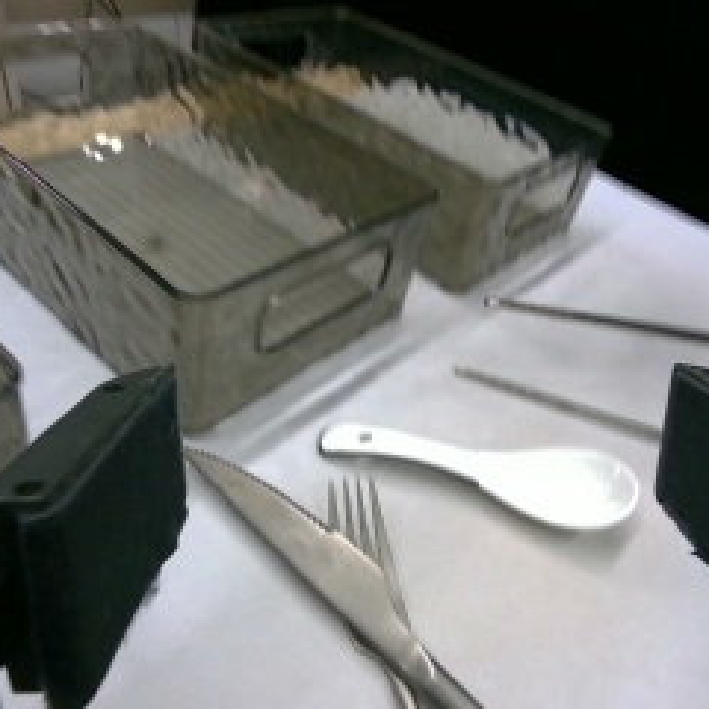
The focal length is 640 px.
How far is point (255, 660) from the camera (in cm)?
21.0
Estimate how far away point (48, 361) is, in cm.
28.9
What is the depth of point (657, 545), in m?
0.276
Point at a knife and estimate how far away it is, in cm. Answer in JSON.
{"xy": [344, 574], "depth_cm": 23.2}
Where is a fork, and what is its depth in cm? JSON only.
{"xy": [347, 521], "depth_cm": 25.6}
